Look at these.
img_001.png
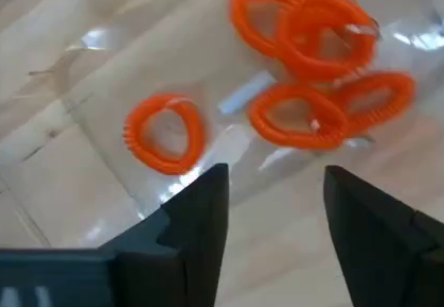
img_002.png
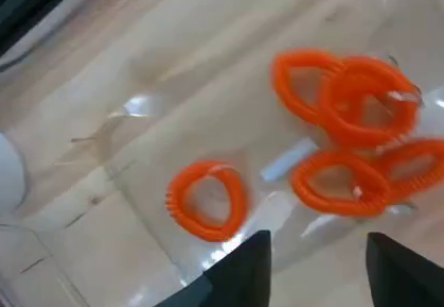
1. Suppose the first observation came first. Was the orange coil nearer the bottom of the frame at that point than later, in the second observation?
no
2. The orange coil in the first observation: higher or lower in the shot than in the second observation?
higher
